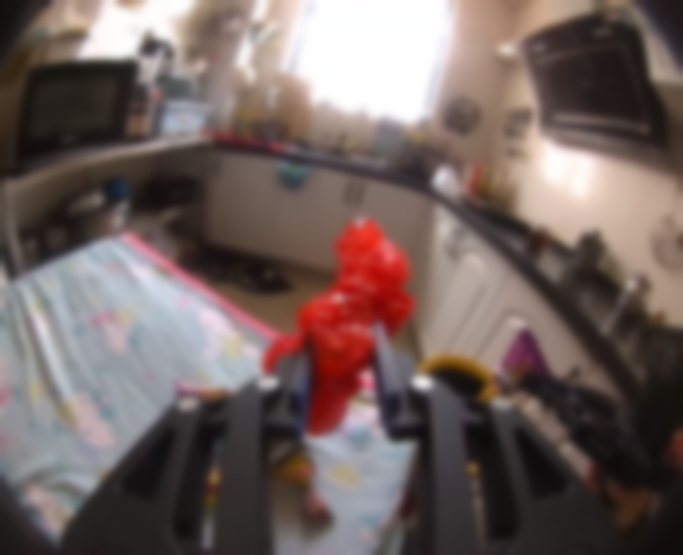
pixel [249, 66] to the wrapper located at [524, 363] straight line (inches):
83.6
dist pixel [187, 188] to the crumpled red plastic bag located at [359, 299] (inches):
54.1
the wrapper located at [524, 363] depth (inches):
6.4
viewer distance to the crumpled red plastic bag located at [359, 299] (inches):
4.7
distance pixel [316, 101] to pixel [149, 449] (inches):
80.9
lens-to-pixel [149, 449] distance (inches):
1.6
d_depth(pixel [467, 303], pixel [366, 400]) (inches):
20.1
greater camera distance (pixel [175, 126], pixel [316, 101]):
pixel [316, 101]
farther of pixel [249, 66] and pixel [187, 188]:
pixel [249, 66]
